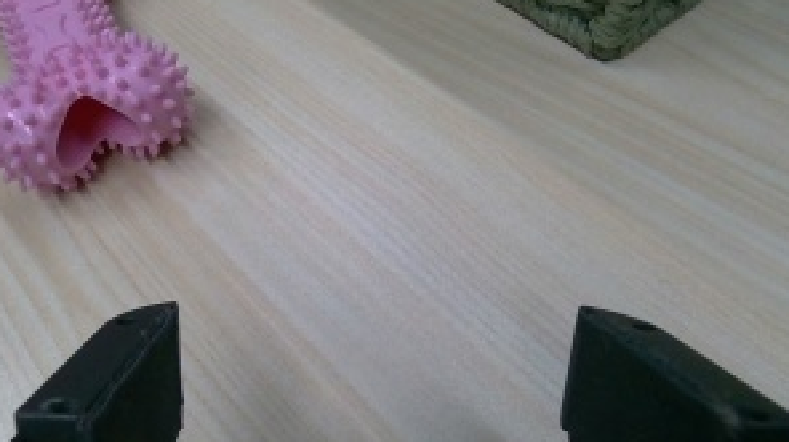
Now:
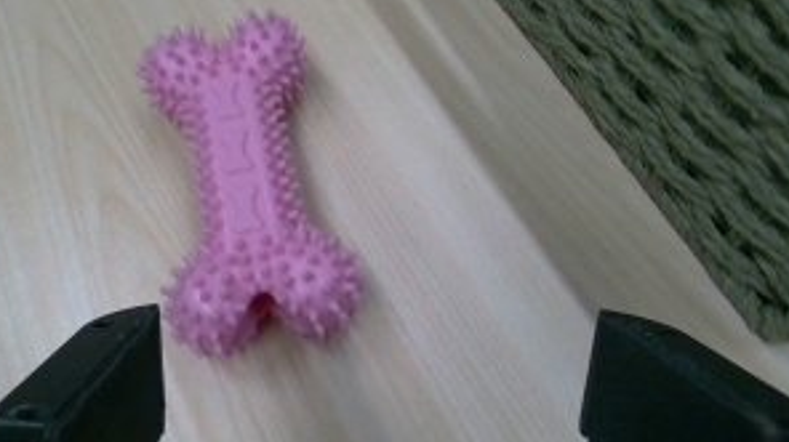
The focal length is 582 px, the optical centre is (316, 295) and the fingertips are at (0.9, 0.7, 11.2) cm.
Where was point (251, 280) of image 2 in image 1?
[66, 85]
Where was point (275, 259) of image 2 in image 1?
[87, 61]
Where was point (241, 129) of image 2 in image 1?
out of view
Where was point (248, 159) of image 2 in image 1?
out of view
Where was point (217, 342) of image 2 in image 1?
[47, 167]
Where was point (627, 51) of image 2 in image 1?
out of view
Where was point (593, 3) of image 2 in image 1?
out of view
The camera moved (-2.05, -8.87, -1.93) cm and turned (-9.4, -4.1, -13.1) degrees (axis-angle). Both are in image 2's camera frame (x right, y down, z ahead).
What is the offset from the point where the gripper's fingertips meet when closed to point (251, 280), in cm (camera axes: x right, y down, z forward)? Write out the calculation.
In image 1: (66, 85)
Lens distortion: small
With the camera's turn undone = (66, 85) rotated by (9.4, 4.1, 13.1) degrees = (163, -74)
Disparity in y = -74 − 280 = -354 px
Pixels from centre = -74 − 295 = -369 px
Depth = (focal length × move down − pixels from centre × move ahead) / disparity = (582 × (-8.87) − (-369) × (-1.93)) / (-354) = (-5162.34 − 712.17) / (-354) = -5874.51 / (-354) = 16.6 cm
Right of the camera = (x − centre x) × depth / focal length = (251 − 316) × 16.6 / 582 = -1.9 cm
Down from the camera = (y − centre y) × depth / focal length = (280 − 295) × 16.6 / 582 = -0.4 cm
From the fingertips = (right, down, depth) − fingertips = (-1.9, -0.4, 16.6) − (0.9, 0.7, 11.2) = (-2.8, -1.1, 5.4) cm
Between the fingers? no
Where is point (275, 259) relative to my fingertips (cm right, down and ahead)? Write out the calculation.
In image 1: (87, 61)
Lens distortion: small
With the camera's turn undone = (87, 61) rotated by (9.4, 4.1, 13.1) degrees = (189, -97)
Disparity in y = -97 − 259 = -356 px
Pixels from centre = -97 − 295 = -392 px
Depth = (focal length × move down − pixels from centre × move ahead) / disparity = (582 × (-8.87) − (-392) × (-1.93)) / (-356) = (-5162.34 − 756.56) / (-356) = -5918.9 / (-356) = 16.6 cm
Right of the camera = (x − centre x) × depth / focal length = (275 − 316) × 16.6 / 582 = -1.2 cm
Down from the camera = (y − centre y) × depth / focal length = (259 − 295) × 16.6 / 582 = -1.0 cm
From the fingertips = (right, down, depth) − fingertips = (-1.2, -1.0, 16.6) − (0.9, 0.7, 11.2) = (-2.1, -1.7, 5.4) cm
Between the fingers? no
